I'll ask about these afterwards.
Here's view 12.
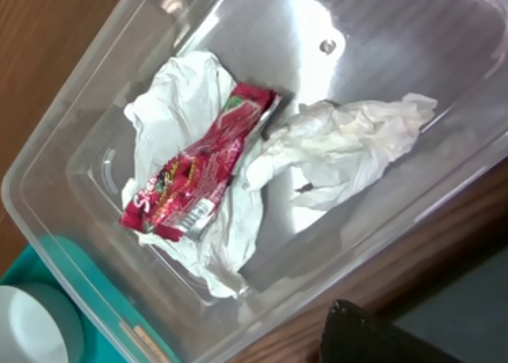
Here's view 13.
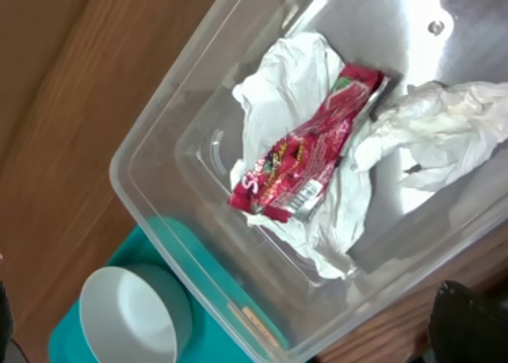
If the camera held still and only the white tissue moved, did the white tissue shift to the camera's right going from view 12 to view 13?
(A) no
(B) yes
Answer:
(B) yes
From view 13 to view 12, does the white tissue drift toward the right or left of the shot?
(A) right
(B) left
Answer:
(B) left
